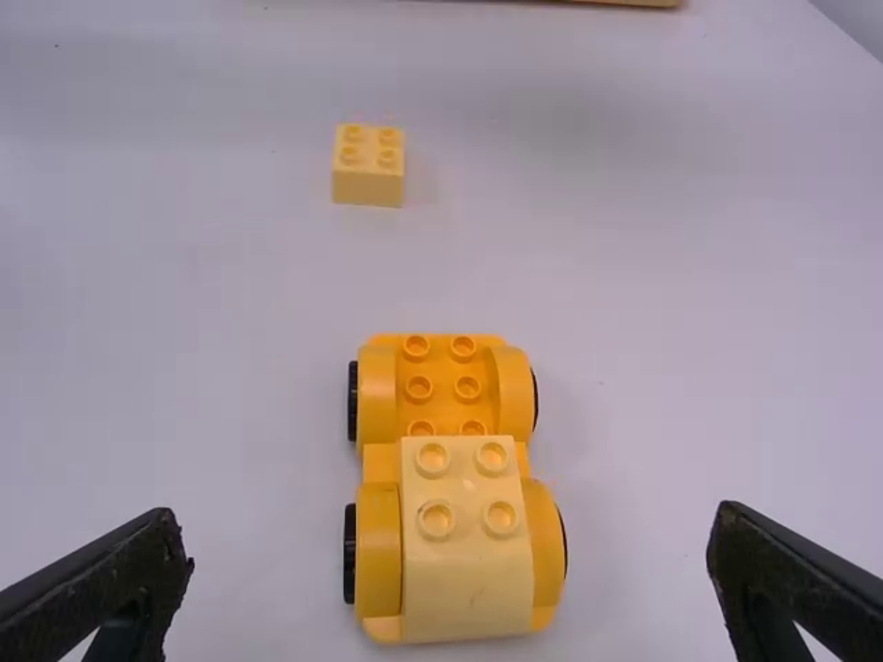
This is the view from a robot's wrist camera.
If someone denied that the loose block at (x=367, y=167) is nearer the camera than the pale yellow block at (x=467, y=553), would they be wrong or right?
Right
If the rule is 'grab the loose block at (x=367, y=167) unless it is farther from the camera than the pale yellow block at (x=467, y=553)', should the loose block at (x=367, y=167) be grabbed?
No
